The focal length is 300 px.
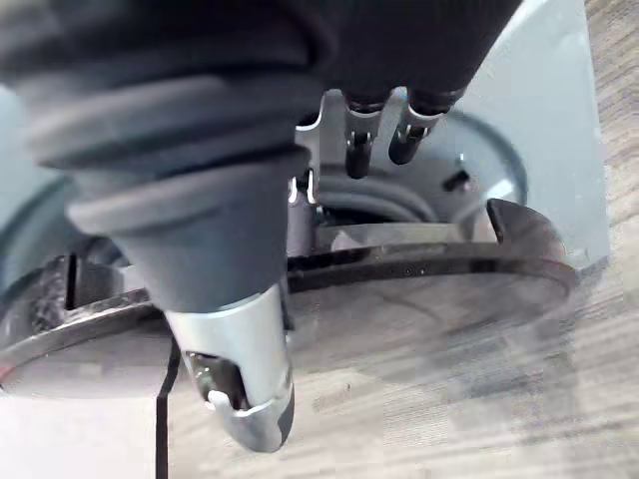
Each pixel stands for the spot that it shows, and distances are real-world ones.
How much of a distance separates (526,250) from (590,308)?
437 mm

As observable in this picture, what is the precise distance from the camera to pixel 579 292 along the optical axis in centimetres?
47.6

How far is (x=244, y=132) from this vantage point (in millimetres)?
47

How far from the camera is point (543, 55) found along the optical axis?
167 millimetres

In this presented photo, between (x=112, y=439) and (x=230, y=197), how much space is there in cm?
142.8

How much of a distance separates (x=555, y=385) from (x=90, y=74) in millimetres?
640

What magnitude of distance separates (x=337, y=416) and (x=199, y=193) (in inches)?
31.78

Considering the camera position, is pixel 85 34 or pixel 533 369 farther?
pixel 533 369

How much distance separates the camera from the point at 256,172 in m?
0.05

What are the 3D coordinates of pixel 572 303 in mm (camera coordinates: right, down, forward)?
(414, 84, 479)

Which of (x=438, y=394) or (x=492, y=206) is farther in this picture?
(x=438, y=394)

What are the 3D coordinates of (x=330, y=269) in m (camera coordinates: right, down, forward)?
(0.009, 0.009, 0.149)

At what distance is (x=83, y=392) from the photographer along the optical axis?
247 mm

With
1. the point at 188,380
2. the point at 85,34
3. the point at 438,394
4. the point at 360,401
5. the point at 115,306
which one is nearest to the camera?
the point at 85,34

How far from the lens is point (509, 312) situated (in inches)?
9.32

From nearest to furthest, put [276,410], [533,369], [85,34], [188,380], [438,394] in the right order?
1. [85,34]
2. [276,410]
3. [188,380]
4. [533,369]
5. [438,394]

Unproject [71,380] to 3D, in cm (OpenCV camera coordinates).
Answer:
(-17.0, 9.1, 21.0)

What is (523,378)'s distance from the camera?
50.0 centimetres

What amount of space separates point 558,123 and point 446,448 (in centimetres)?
57.8

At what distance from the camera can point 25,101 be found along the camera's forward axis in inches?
1.53

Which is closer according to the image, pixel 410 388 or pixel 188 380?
pixel 188 380

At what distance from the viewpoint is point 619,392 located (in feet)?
1.37

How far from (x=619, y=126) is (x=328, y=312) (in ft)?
2.06
